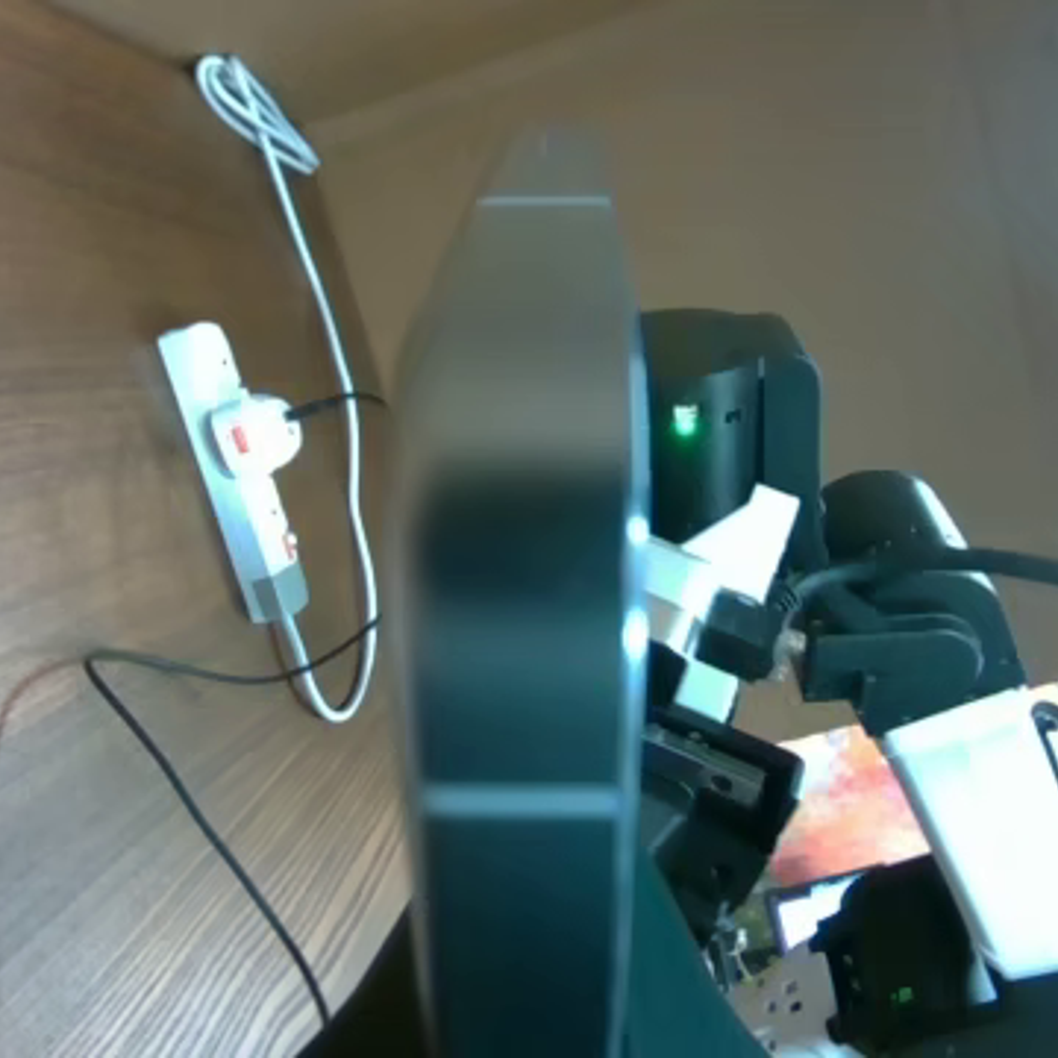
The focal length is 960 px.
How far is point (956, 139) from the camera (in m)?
0.905
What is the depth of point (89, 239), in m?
0.573
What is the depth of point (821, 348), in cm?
96.9
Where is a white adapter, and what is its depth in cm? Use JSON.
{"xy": [242, 436], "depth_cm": 60.4}
